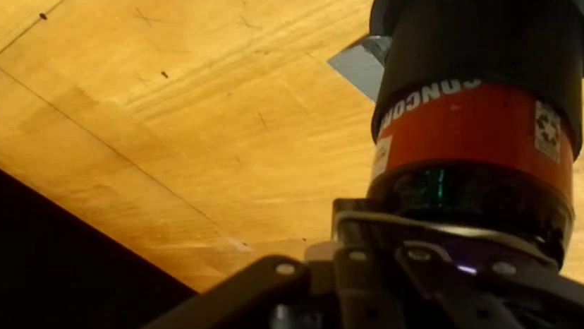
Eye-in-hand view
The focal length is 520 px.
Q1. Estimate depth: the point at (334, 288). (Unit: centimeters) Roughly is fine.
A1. Approx. 11 cm

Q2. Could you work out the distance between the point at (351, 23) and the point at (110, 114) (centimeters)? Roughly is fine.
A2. Approx. 24 cm

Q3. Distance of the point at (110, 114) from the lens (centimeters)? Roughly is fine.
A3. Approx. 43 cm

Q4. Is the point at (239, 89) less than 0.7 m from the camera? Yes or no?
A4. Yes

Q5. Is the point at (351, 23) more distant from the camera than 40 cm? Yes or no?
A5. No

